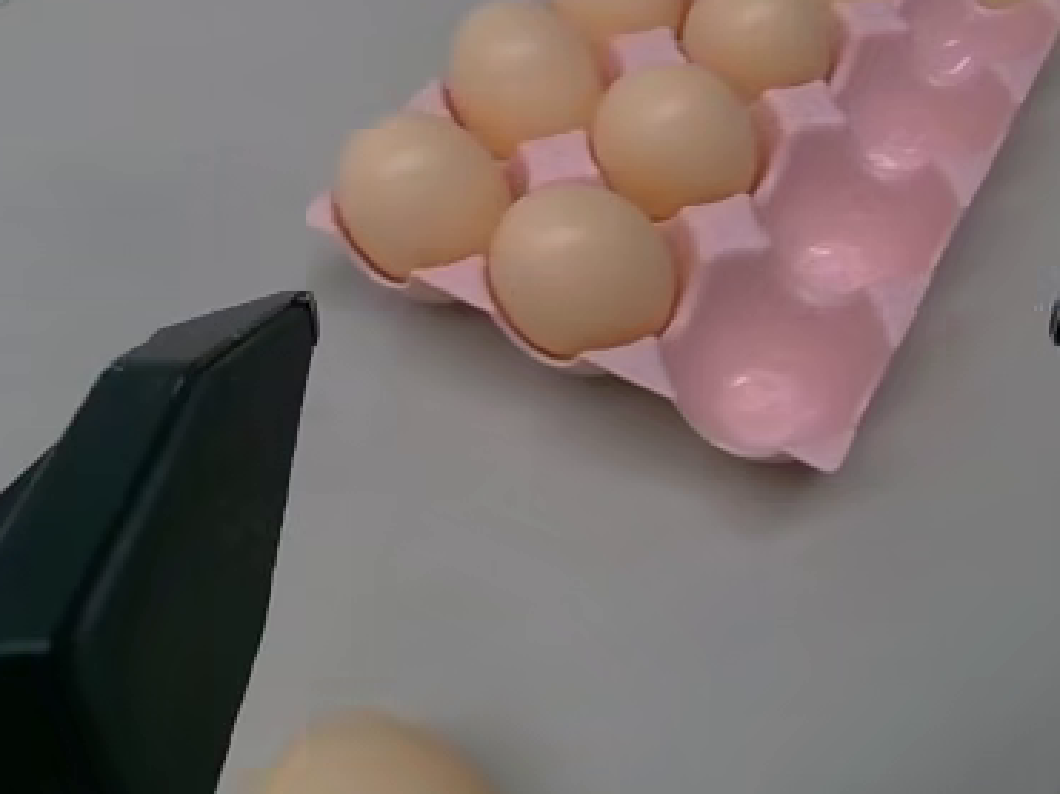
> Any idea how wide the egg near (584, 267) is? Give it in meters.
I'd say 0.039m.
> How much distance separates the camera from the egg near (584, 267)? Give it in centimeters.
It's 23.3cm away.
